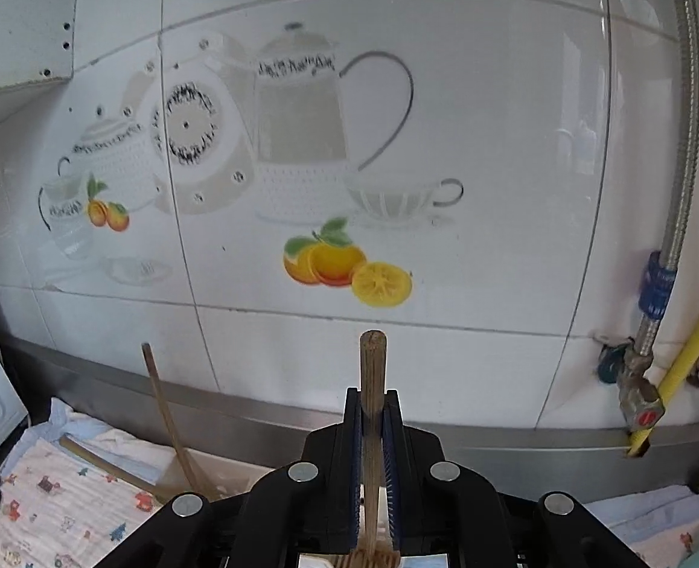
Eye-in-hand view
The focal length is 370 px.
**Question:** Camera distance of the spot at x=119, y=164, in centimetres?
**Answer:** roughly 27.9 centimetres

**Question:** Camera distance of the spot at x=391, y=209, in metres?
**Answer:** roughly 0.251 metres

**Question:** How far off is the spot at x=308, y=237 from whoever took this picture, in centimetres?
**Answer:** roughly 27.4 centimetres

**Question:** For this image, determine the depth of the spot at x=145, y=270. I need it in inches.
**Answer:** roughly 12.8 inches

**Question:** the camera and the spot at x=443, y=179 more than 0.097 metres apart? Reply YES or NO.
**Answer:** YES

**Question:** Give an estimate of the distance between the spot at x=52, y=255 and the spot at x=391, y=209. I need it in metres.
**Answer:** roughly 0.412 metres

